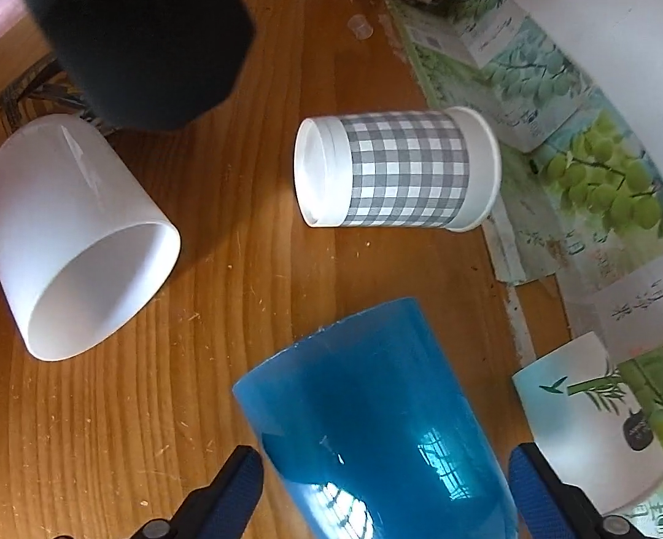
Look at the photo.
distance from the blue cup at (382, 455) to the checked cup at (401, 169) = 12cm.
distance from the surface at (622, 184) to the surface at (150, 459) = 34cm.
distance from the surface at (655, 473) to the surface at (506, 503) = 9cm.
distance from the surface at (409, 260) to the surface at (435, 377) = 10cm.
